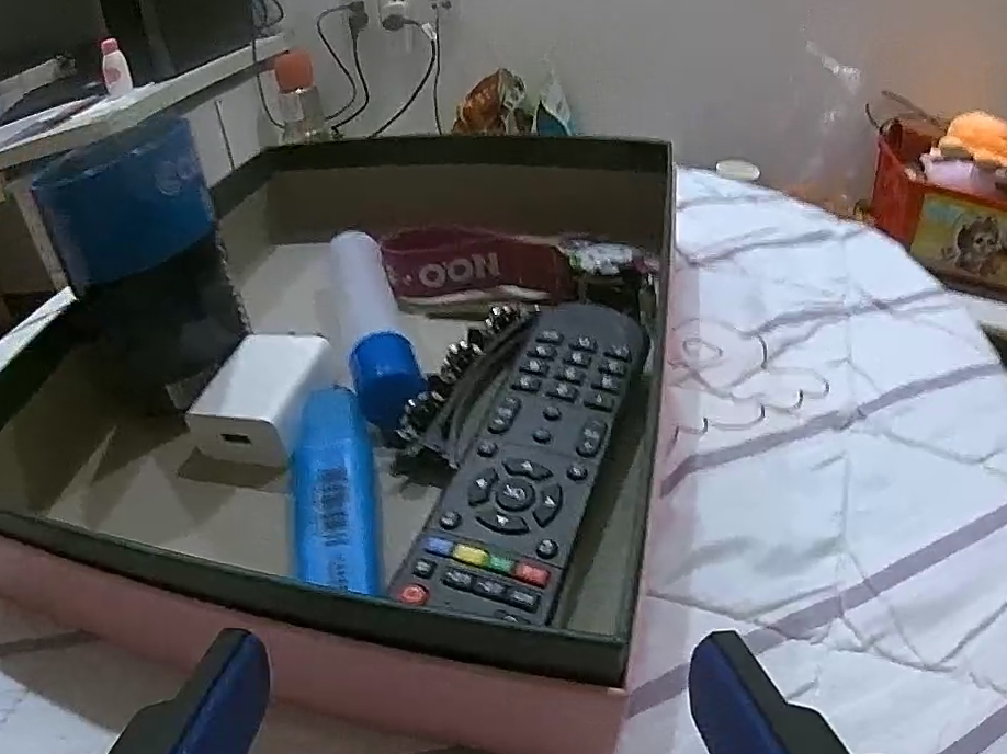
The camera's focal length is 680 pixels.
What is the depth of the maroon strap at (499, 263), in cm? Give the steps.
Physical size: about 8.0 cm
Opposite edges: (384, 263), (567, 263)
Size in pixels = 567 - 384 = 183 px
Distance from the camera = focal length * physical size / size in pixels = 680 * 8.0 / 183 = 29.7 cm
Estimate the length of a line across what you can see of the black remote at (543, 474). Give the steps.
Physical size: about 3.9 cm
Opposite edges: (475, 438), (588, 498)
Size in pixels = sqrt((588 - 475)^2 + (498 - 438)^2) = 128 px
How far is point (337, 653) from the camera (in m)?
0.135
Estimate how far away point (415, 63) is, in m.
1.103
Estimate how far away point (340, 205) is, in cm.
35.2
